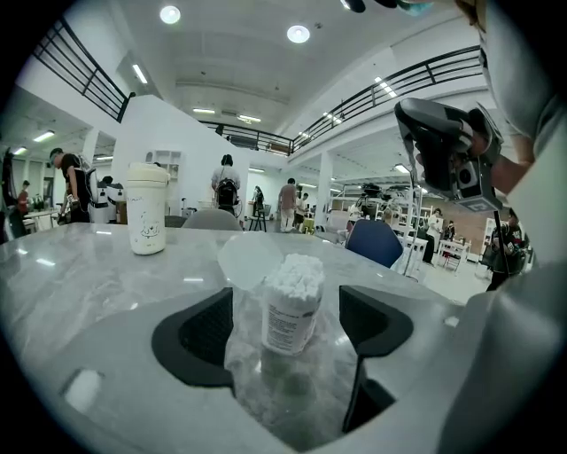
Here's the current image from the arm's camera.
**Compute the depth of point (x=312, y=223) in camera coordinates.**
419 centimeters

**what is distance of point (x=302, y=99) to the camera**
446 centimeters

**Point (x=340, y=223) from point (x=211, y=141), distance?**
360 centimeters

